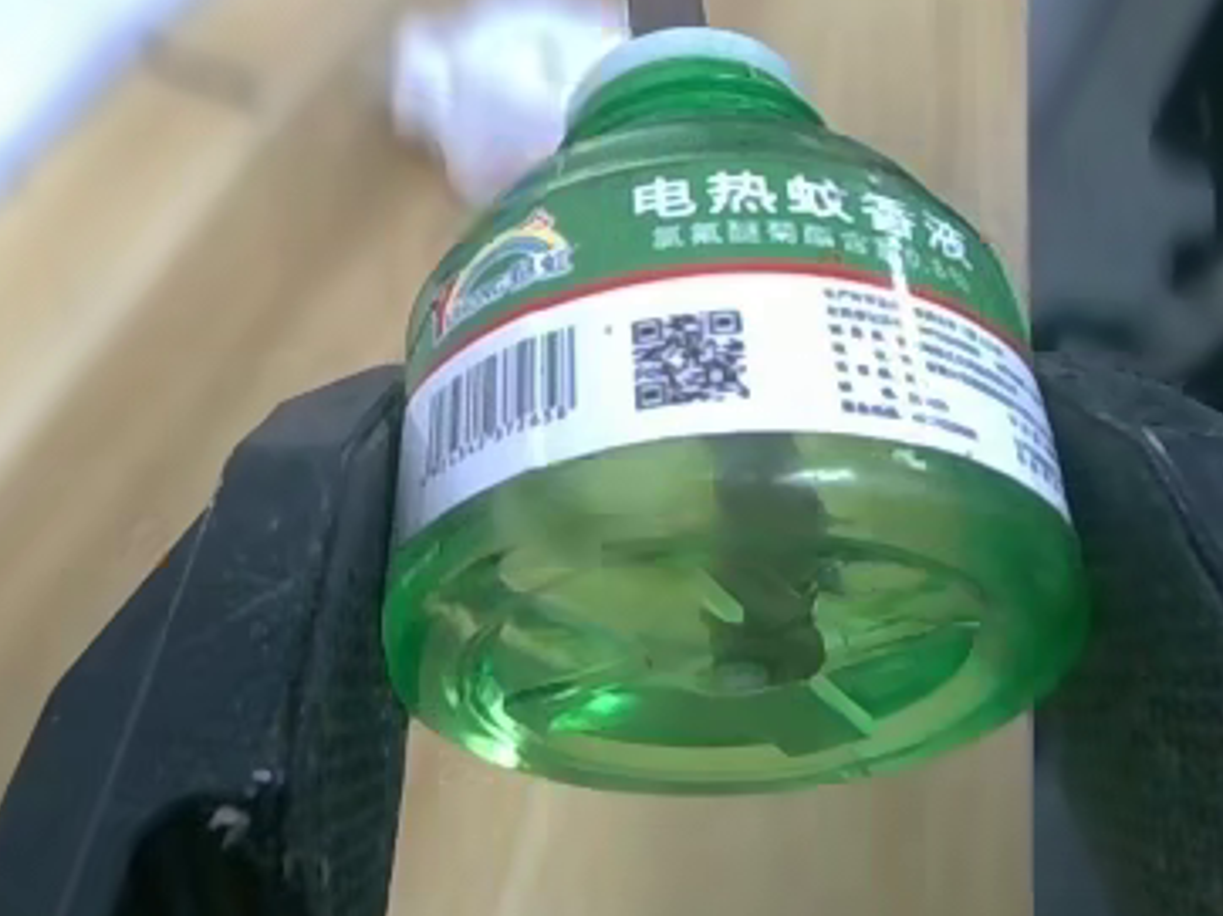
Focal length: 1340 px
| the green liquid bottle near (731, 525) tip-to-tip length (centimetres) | 6 |
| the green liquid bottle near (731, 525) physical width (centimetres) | 4 |
